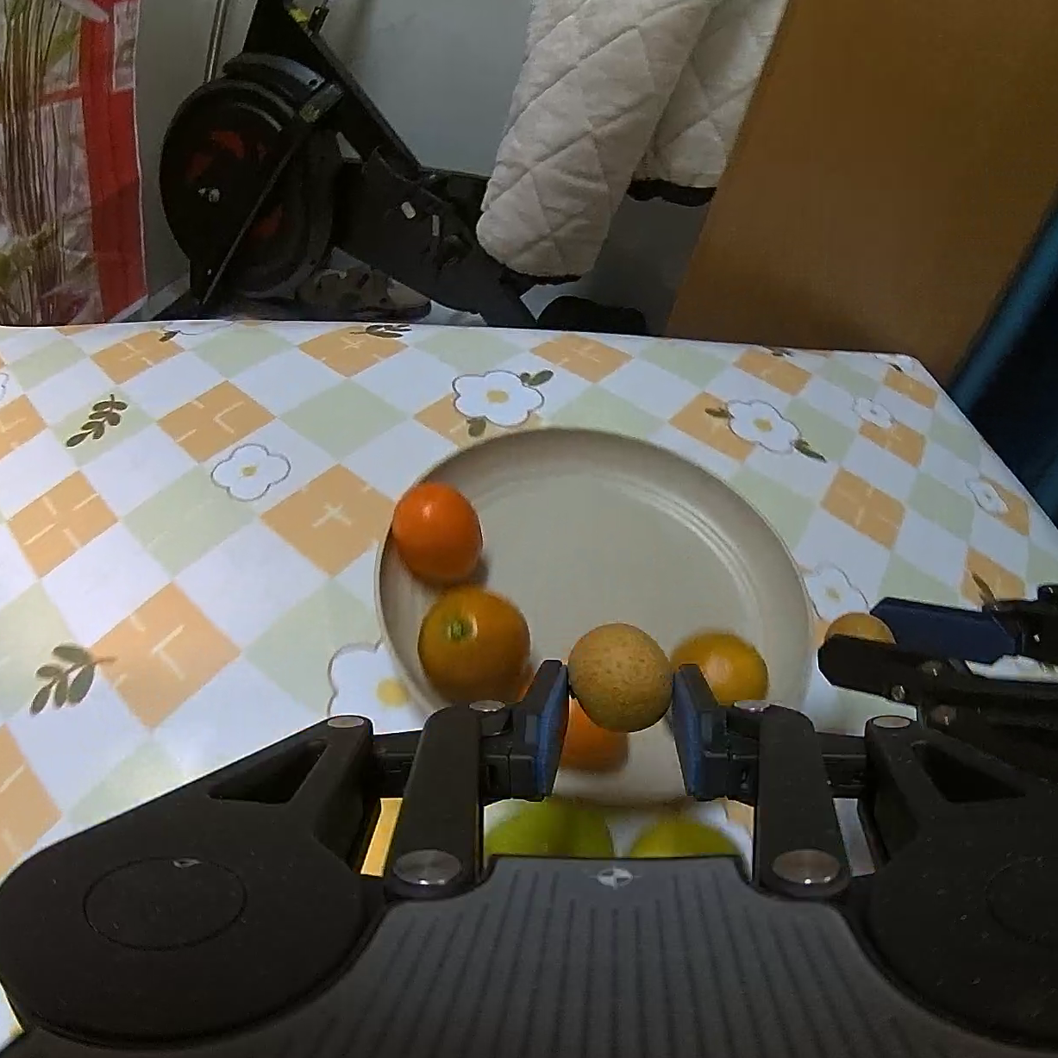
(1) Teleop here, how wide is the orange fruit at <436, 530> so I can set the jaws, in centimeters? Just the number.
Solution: 3.8
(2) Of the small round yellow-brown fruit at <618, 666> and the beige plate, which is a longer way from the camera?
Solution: beige plate
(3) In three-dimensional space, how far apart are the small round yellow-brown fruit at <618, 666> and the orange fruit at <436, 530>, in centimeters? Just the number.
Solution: 13.6
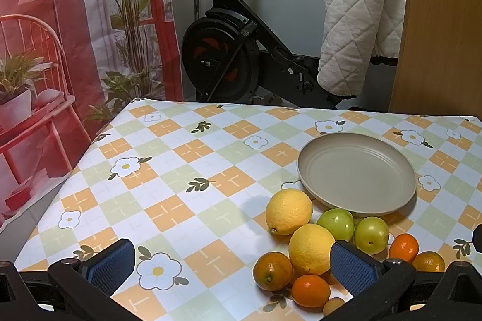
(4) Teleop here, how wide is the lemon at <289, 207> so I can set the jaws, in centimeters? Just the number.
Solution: 5.8
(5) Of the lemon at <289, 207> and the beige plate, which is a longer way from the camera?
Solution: beige plate
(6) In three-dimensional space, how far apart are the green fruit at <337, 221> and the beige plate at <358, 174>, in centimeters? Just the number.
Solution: 14.6
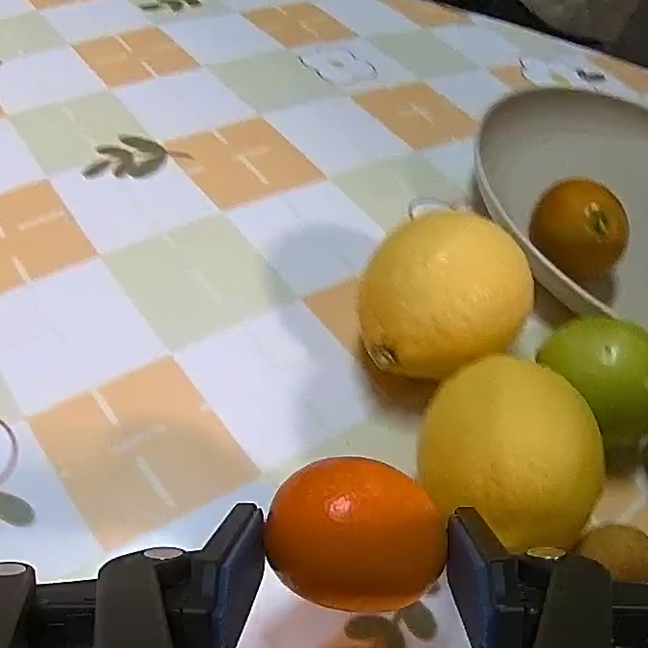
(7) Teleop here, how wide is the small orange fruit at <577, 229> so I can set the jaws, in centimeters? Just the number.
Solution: 4.0
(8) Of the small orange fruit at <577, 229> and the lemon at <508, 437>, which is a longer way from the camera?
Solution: small orange fruit
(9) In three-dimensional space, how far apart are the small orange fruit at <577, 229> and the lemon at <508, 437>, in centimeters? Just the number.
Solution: 12.4
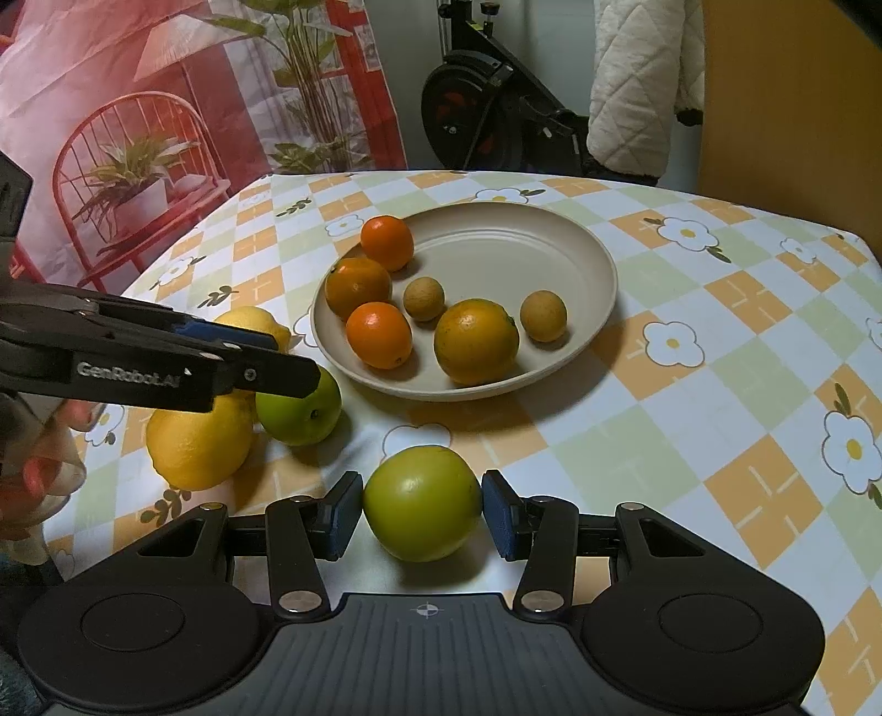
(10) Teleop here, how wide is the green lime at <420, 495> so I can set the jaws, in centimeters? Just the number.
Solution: 4.0
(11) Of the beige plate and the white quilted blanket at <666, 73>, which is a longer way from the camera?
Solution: white quilted blanket
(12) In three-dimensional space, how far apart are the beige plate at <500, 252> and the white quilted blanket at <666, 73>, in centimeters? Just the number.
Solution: 54.5
